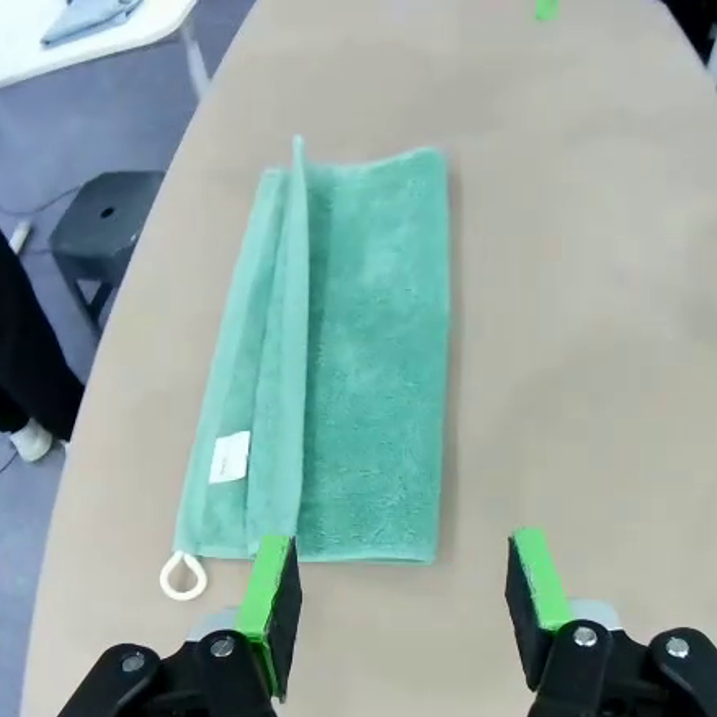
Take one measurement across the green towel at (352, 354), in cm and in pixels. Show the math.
Real size ≈ 17.1 cm
Edge pixels: (217, 345), (445, 361)
Size in the image = √((445 − 217)² + (361 − 345)²) = 229 px
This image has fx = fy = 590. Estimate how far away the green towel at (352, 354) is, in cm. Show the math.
Depth = focal length × real size / size in the image = 590 × 17.1 / 229 = 44.1 cm
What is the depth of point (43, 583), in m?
0.353
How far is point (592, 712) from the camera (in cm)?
8.0
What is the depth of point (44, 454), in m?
1.387
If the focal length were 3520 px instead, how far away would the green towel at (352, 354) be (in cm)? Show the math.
Depth = focal length × real size / size in the image = 3520 × 17.1 / 229 = 262.8 cm
